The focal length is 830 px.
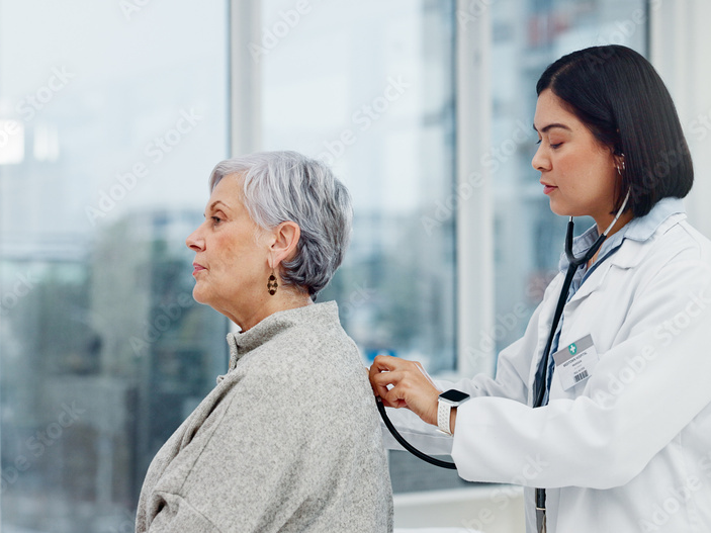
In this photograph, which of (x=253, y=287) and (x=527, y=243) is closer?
(x=253, y=287)

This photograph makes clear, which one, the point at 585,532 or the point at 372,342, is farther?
the point at 372,342

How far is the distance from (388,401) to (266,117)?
168 centimetres

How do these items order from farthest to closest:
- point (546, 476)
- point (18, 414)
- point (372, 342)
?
point (372, 342), point (18, 414), point (546, 476)

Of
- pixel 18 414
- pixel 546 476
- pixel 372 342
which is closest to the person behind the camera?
pixel 546 476

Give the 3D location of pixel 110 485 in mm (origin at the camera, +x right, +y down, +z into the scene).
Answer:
(-744, 669, 2583)

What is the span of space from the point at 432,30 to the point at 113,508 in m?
2.02

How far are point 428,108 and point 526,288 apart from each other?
0.81 meters

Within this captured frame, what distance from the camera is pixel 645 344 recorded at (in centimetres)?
119

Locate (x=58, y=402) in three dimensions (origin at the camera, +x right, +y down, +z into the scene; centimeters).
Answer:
(-87, 40, 250)

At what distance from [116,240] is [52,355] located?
1.27 ft

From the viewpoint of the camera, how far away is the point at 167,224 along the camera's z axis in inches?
105

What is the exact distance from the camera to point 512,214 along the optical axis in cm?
325

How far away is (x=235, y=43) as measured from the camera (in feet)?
9.06

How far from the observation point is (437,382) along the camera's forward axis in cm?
165

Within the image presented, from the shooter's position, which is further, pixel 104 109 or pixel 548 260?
pixel 548 260

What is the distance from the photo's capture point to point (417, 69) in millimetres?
3140

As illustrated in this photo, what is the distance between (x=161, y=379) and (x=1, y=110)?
92 centimetres

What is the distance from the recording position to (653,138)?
132cm

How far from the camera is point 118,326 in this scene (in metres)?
2.59

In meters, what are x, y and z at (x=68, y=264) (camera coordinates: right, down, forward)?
(-0.85, -0.01, 2.52)

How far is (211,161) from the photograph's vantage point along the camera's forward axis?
9.04ft

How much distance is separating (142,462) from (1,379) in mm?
491
